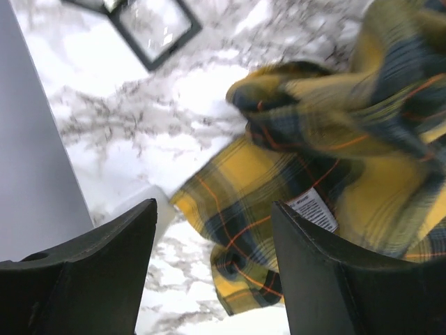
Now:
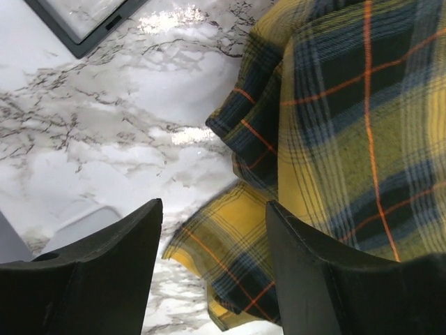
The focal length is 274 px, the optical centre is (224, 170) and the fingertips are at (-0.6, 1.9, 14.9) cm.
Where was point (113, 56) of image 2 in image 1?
[171, 71]
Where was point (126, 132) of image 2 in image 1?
[175, 125]
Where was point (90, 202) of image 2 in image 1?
[144, 182]
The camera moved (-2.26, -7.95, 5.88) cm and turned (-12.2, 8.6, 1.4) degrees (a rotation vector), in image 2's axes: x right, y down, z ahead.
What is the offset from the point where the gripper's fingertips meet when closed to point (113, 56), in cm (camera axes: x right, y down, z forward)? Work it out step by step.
Same point in image 1: (171, 71)
Lens distortion: small
Without the rotation = (171, 71) rotated by (12.2, -8.6, -1.4) degrees = (114, -6)
Shift in y = -6 − 56 = -62 px
Pixels from centre = -6 − 170 = -176 px
Depth = (focal length × move down − pixels from centre × move ahead) / shift = (274 × (-7.95) − (-176) × 5.88) / (-62) = (-2178.3 − (-1034.88)) / (-62) = -1143.42 / (-62) = 18.4 cm
Right of the camera = (x − centre x) × depth / focal length = (113 − 224) × 18.4 / 274 = -7.5 cm
Down from the camera = (y − centre y) × depth / focal length = (56 − 170) × 18.4 / 274 = -7.7 cm
Offset = (right, down, depth) − fingertips = (-7.5, -7.7, 18.4) − (-0.6, 1.9, 14.9) = (-6.9, -9.6, 3.5) cm
Between the fingers? no
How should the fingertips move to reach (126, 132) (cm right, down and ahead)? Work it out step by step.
Same point in image 1: (175, 125)
Lens distortion: small
Without the rotation = (175, 125) rotated by (12.2, -8.6, -1.4) degrees = (124, 60)
Shift in y = 60 − 132 = -72 px
Pixels from centre = 60 − 170 = -110 px
Depth = (focal length × move down − pixels from centre × move ahead) / shift = (274 × (-7.95) − (-110) × 5.88) / (-72) = (-2178.3 − (-646.8)) / (-72) = -1531.5 / (-72) = 21.3 cm
Right of the camera = (x − centre x) × depth / focal length = (126 − 224) × 21.3 / 274 = -7.6 cm
Down from the camera = (y − centre y) × depth / focal length = (132 − 170) × 21.3 / 274 = -3.0 cm
Offset = (right, down, depth) − fingertips = (-7.6, -3.0, 21.3) − (-0.6, 1.9, 14.9) = (-7.0, -4.9, 6.4) cm
Between the fingers? no
